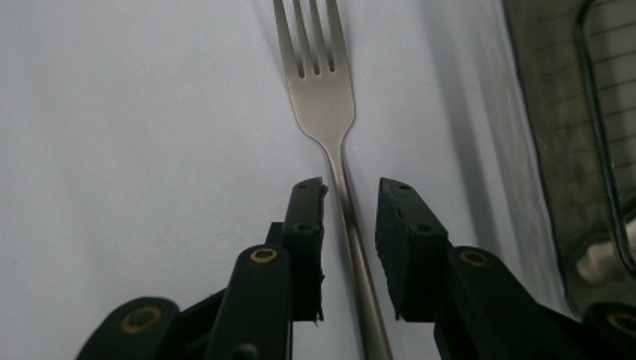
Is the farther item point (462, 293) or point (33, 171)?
point (33, 171)

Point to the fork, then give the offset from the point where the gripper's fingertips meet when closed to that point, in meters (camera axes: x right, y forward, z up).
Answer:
(323, 96), offset (-0.007, 0.011, 0.038)

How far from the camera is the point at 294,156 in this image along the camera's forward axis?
0.408 feet

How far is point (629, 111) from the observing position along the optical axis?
125 mm

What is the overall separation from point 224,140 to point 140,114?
0.033 meters

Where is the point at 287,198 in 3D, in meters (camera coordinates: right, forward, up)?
(-0.012, 0.126, -0.007)

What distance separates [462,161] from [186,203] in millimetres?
108

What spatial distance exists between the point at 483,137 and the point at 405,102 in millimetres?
33

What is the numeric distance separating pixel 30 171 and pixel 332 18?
12.8 centimetres

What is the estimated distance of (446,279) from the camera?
6.7 centimetres

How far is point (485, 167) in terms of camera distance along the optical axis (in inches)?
4.98

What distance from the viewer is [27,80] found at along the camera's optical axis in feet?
0.396

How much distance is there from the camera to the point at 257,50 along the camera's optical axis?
0.399 feet

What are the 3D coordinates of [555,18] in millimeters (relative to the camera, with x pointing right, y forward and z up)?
(82, 111, 56)

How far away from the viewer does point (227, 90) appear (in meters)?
0.122

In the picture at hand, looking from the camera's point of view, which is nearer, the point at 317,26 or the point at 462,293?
the point at 462,293

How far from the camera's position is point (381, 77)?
123 mm
